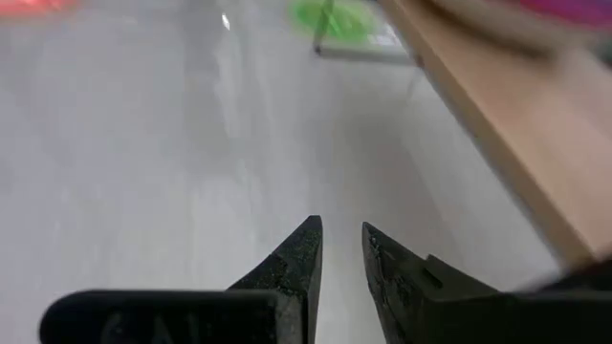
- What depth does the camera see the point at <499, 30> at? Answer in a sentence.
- The camera sees the point at <499, 30> at a depth of 25.0 centimetres.
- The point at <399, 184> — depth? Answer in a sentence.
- The distance between the lens and the point at <399, 184> is 33.4 centimetres.
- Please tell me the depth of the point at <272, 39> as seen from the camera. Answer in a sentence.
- The point at <272, 39> lies at roughly 44.5 centimetres from the camera.
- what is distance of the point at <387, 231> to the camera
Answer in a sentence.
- The range from the camera to the point at <387, 231> is 29.4 centimetres.
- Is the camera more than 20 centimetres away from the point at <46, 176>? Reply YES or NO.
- YES
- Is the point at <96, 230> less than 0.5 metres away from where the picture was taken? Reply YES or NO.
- YES
